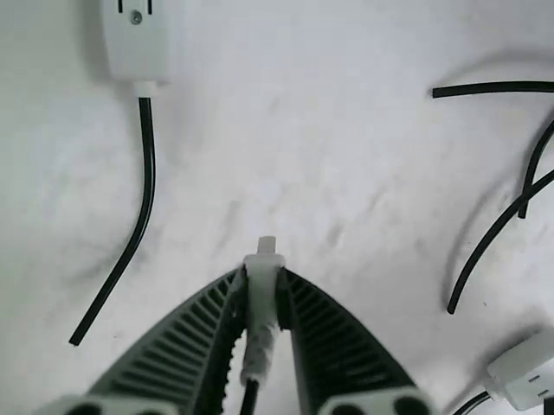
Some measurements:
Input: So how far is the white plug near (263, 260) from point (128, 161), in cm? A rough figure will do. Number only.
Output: 9
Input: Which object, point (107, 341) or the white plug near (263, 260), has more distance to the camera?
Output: point (107, 341)
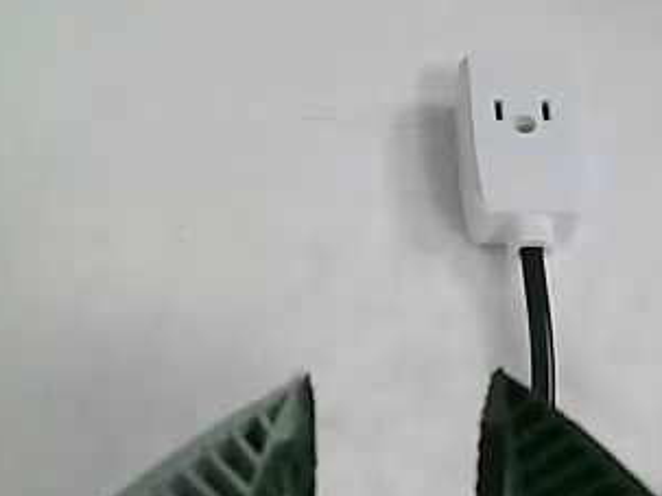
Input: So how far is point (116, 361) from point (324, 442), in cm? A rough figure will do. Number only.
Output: 5
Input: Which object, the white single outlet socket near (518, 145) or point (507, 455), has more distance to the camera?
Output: white single outlet socket near (518, 145)
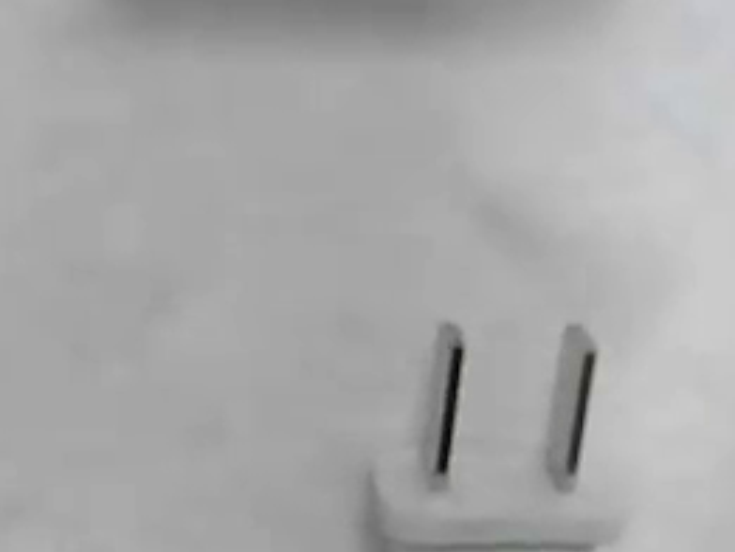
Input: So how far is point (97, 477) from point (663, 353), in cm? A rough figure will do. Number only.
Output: 6
